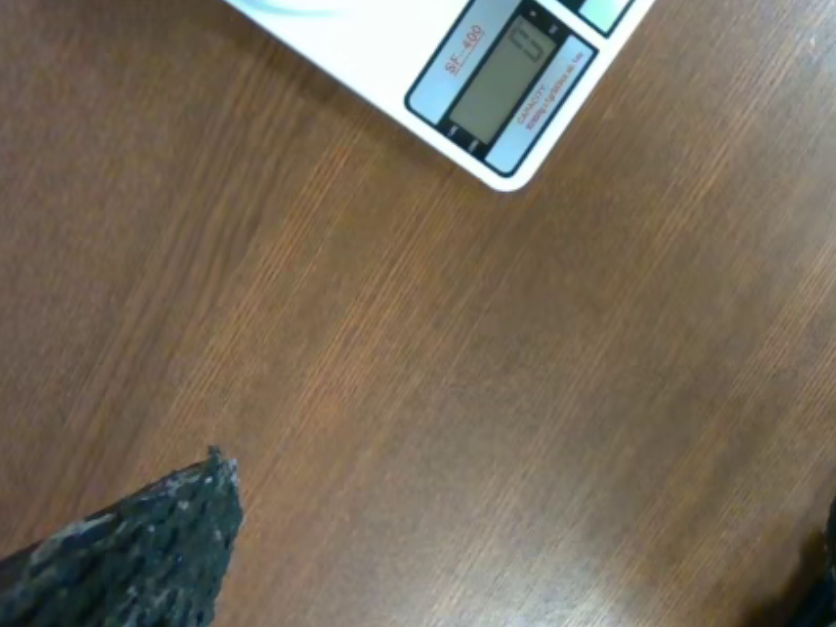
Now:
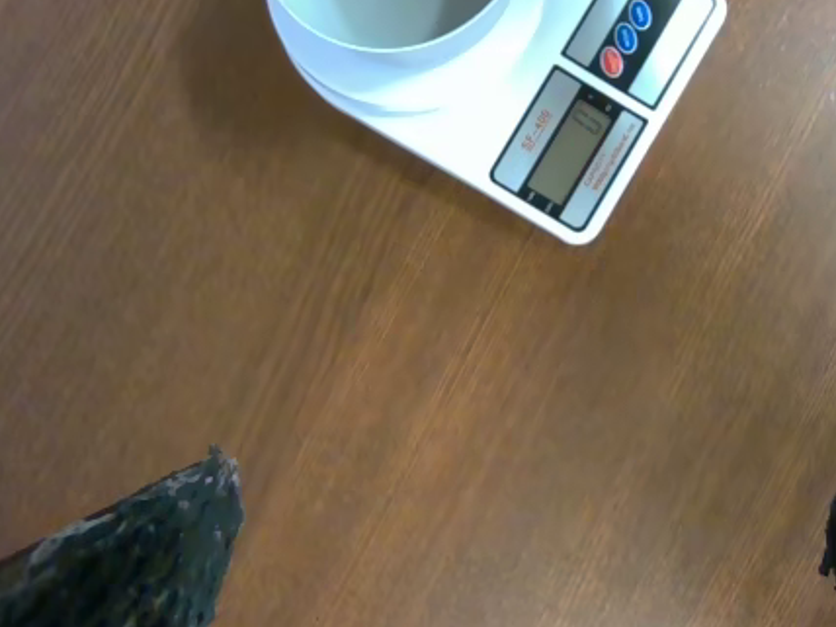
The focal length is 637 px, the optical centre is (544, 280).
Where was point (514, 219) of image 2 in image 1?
[432, 155]
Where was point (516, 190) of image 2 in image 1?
[435, 121]
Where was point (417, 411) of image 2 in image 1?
[310, 363]
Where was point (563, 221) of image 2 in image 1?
[489, 164]
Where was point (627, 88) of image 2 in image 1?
[578, 7]
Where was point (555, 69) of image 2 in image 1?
out of view
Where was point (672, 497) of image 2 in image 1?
[585, 468]
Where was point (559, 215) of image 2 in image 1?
[484, 156]
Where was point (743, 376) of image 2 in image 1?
[673, 348]
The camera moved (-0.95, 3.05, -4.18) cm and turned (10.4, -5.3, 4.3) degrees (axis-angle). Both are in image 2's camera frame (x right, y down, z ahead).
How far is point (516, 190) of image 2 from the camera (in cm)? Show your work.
Match in image 1: (435, 121)
Lens distortion: small
With the camera's turn undone = (435, 121) rotated by (-10.4, 5.3, -4.3) degrees = (490, 247)
Shift in y = 247 - 190 = 57 px
Pixels from centre = 247 - 280 = -33 px
Depth = (focal length * move down - pixels from centre * move ahead) / shift = (637 * 3.05 - (-33) * (-4.18)) / 57 = (1942.85 - 137.94) / 57 = 1804.91 / 57 = 31.7 cm
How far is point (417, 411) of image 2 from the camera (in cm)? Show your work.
Match in image 1: (310, 363)
Lens distortion: small
With the camera's turn undone = (310, 363) rotated by (-10.4, 5.3, -4.3) degrees = (378, 496)
Shift in y = 496 - 411 = 85 px
Pixels from centre = 496 - 280 = 216 px
Depth = (focal length * move down - pixels from centre * move ahead) / shift = (637 * 3.05 - 216 * (-4.18)) / 85 = (1942.85 - (-902.88)) / 85 = 2845.73 / 85 = 33.5 cm
